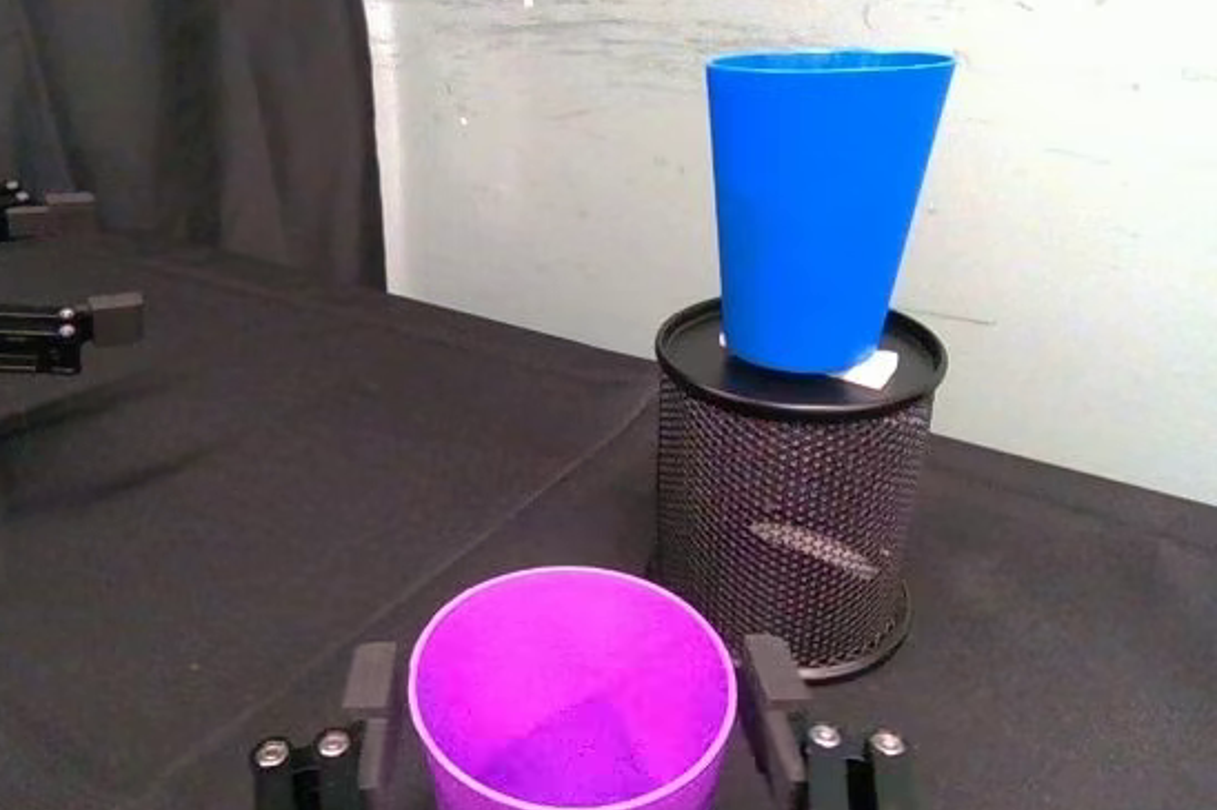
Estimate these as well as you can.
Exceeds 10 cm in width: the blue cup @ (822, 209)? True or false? false
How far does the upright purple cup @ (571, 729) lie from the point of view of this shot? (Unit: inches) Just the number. 6.9
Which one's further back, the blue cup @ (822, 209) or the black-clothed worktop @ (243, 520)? black-clothed worktop
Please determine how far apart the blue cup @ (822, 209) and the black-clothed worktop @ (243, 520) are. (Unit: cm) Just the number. 25.9
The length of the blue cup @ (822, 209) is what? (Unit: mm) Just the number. 96
